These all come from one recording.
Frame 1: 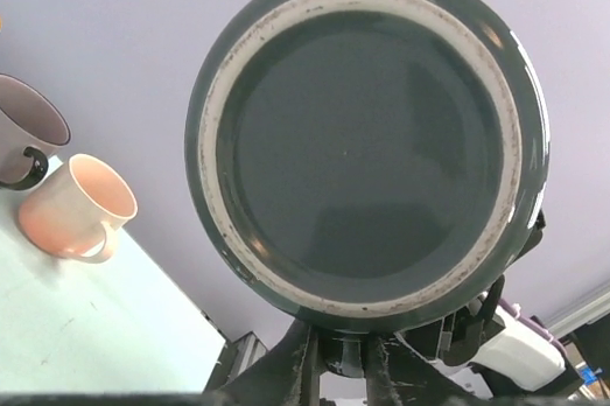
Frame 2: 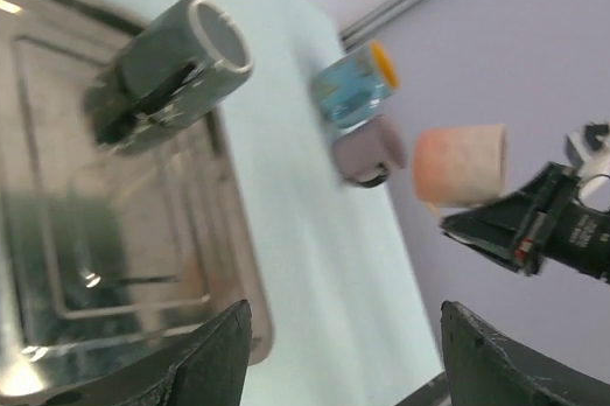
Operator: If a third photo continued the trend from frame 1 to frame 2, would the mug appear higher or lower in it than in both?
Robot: higher
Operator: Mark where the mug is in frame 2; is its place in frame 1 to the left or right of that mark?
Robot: left
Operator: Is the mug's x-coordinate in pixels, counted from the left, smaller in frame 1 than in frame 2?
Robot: yes
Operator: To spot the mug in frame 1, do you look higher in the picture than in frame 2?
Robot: no
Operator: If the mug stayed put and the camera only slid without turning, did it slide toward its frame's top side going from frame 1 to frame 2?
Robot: no
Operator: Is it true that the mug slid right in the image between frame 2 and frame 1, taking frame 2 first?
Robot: no
